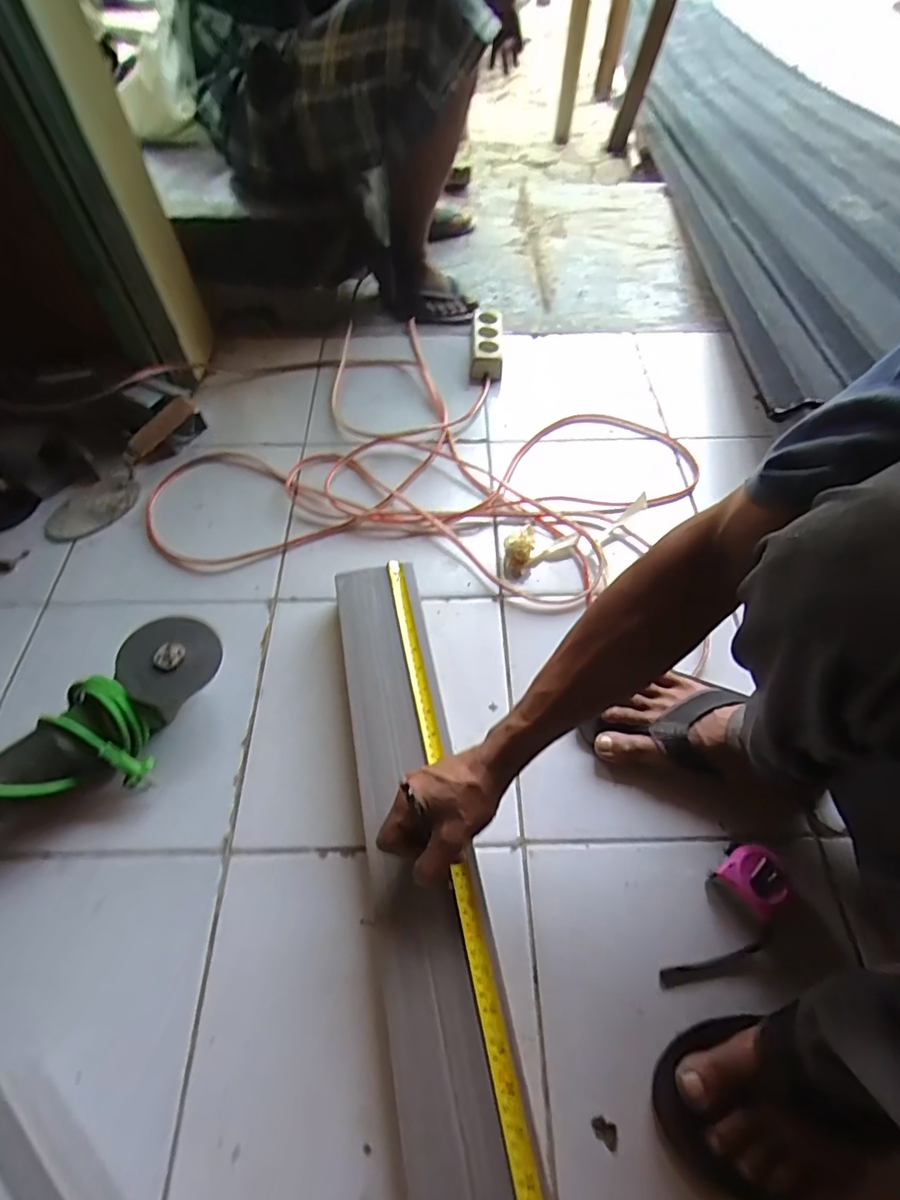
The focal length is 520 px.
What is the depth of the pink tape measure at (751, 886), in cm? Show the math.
Edges: (727, 852), (784, 902)
True size ≈ 7.4 cm
Size in pixels = √((784 - 727)² + (902 - 852)²) = 76 px
Depth = focal length × true size / size in pixels = 520 × 7.4 / 76 = 50.6 cm
